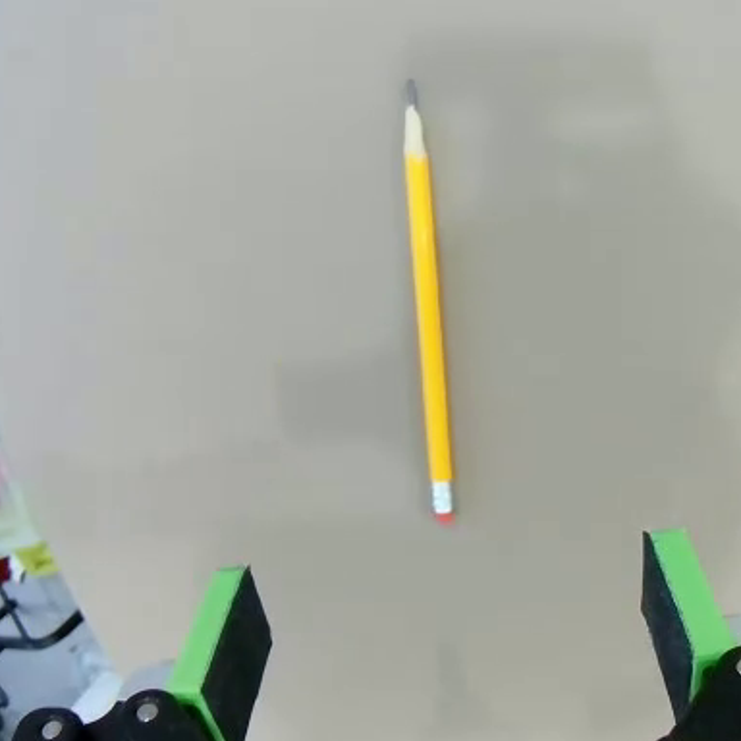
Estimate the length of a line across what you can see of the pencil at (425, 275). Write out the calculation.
True size ~ 16.2 cm
Edges: (411, 82), (445, 522)
Size in the image = sqrt((445 - 411)**2 + (522 - 82)**2) = 441 px
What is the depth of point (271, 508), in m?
0.281
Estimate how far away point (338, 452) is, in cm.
26.8
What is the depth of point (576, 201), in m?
0.228
